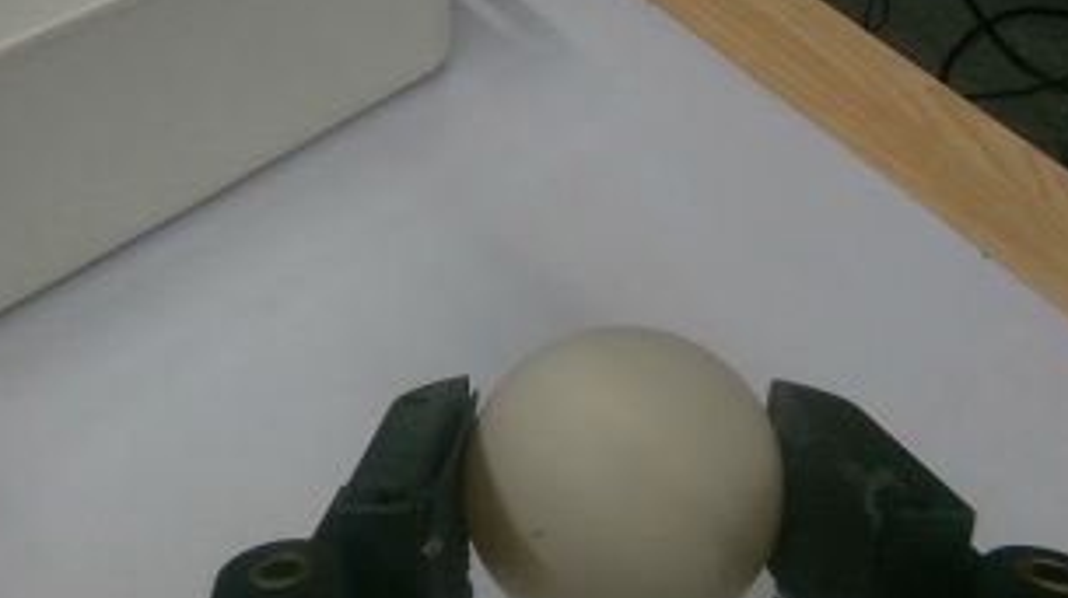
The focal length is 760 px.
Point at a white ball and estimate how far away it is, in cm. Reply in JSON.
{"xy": [621, 452], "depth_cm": 8.5}
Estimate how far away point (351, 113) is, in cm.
32.1
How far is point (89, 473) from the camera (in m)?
0.257
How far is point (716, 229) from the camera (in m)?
0.316
